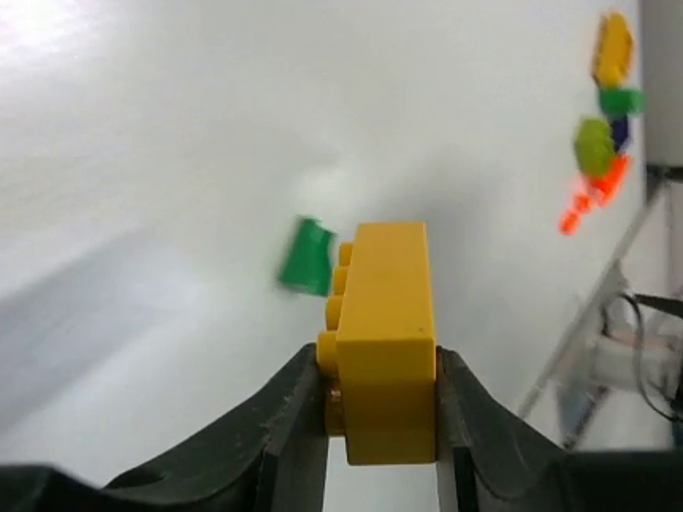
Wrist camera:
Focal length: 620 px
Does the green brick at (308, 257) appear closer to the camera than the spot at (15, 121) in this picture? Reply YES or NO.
NO.
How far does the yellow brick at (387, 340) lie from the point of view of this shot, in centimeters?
Approximately 11.9 centimeters.
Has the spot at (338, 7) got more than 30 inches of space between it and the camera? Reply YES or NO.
NO.
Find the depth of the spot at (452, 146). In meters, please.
Approximately 0.378 meters.
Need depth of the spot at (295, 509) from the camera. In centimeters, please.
Approximately 9.4 centimeters.
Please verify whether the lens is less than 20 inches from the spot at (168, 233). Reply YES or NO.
YES.
